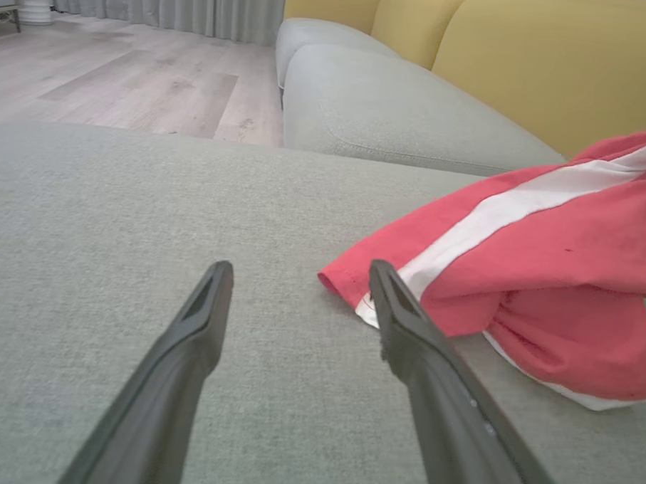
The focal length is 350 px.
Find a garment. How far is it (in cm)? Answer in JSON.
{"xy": [555, 256], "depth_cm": 18.5}
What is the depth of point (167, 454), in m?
0.060
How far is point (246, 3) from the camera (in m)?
3.057
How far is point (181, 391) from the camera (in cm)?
6.8
